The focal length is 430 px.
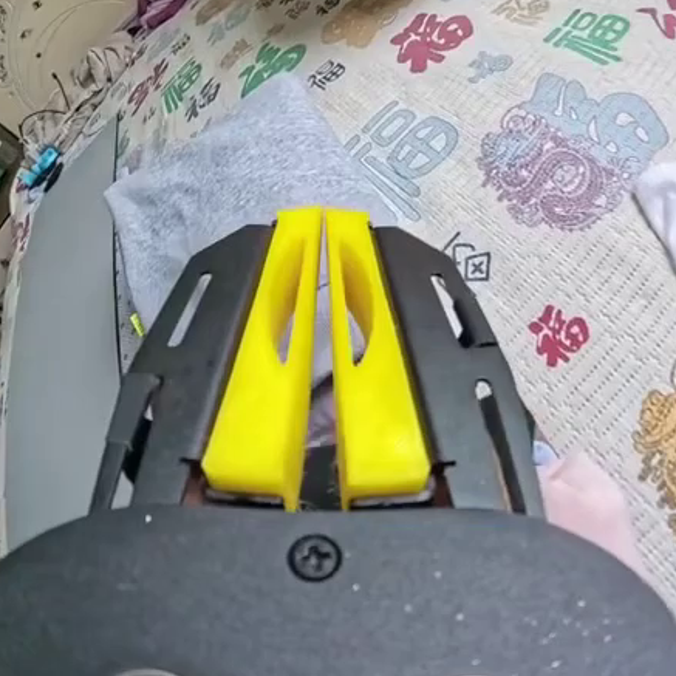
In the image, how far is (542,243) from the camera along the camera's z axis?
13.28 inches

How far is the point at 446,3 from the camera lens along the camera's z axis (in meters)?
0.479

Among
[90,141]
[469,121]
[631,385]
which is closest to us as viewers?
[631,385]

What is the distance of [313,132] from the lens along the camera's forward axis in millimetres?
368

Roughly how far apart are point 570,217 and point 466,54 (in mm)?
263

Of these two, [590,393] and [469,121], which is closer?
[590,393]

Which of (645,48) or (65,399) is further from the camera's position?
(65,399)

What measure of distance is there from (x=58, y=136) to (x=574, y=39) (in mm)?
1488

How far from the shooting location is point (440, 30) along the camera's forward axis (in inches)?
18.46

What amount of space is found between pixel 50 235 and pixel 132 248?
2.309 ft

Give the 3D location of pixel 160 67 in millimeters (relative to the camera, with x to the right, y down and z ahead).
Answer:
(-487, -704, 951)

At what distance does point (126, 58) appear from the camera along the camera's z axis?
1118mm

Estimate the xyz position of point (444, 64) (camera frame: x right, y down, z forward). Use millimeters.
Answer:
(135, -325, 448)

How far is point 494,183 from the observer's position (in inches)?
14.75

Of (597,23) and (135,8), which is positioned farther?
(135,8)

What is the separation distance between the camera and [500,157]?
378mm

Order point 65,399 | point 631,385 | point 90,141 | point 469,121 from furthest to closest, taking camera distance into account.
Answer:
point 90,141
point 65,399
point 469,121
point 631,385

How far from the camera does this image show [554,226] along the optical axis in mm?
334

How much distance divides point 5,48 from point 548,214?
6.439 feet

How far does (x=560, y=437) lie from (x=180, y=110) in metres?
0.872

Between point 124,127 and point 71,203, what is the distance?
0.236 m

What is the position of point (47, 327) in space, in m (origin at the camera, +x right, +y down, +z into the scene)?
(-0.568, 0.006, 0.751)

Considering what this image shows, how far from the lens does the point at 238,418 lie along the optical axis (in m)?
0.072
